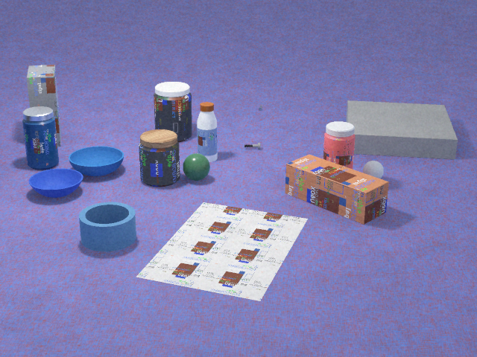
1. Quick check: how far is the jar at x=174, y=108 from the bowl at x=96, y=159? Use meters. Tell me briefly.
Around 0.22 metres, point to point.
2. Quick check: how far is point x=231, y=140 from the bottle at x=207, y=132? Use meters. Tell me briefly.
Around 0.16 metres, point to point.
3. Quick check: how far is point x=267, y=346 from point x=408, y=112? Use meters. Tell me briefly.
Around 0.95 metres, point to point.
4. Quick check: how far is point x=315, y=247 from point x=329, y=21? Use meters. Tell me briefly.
Around 1.88 metres, point to point.
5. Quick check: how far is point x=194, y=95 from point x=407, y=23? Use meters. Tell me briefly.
Around 1.26 metres, point to point.
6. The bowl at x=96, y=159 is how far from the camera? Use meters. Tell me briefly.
1.64 metres from the camera.
